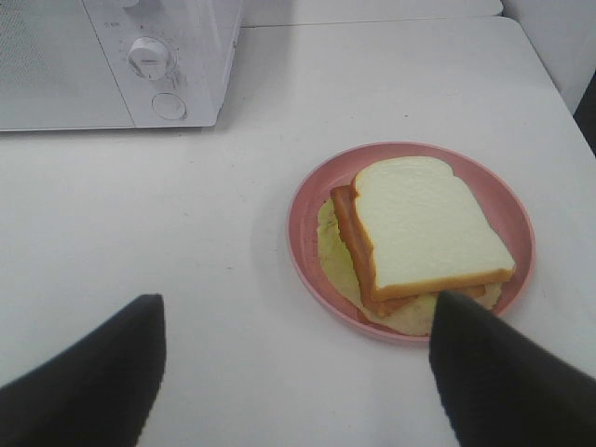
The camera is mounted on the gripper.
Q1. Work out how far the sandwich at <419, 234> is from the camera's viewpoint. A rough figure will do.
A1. 14 in

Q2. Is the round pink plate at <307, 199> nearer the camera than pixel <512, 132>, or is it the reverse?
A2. the round pink plate at <307, 199>

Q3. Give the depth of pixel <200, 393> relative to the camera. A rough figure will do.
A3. 14 in

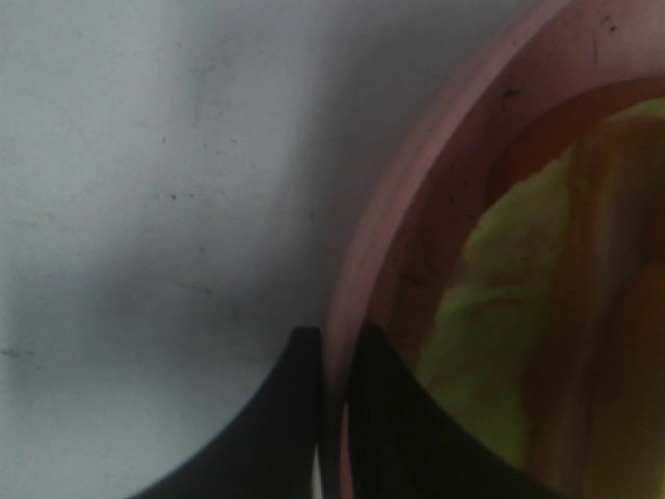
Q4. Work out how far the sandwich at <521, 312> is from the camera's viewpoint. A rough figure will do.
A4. 4 in

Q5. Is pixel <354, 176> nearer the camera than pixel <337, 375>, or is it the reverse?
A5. pixel <337, 375>

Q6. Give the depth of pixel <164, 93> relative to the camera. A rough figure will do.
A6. 4 in

